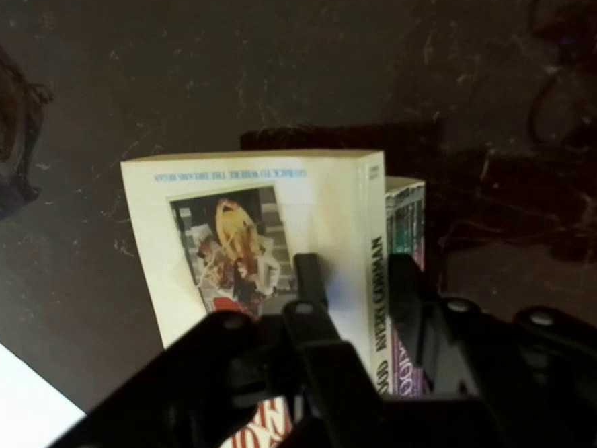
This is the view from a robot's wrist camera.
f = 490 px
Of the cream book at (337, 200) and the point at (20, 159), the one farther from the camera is the point at (20, 159).
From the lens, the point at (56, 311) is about 362 millimetres away.
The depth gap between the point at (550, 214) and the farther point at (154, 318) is 131 millimetres.
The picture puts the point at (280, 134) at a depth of 217 millimetres.
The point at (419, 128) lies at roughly 186 millimetres from the camera.
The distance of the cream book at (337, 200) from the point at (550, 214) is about 76 millimetres.
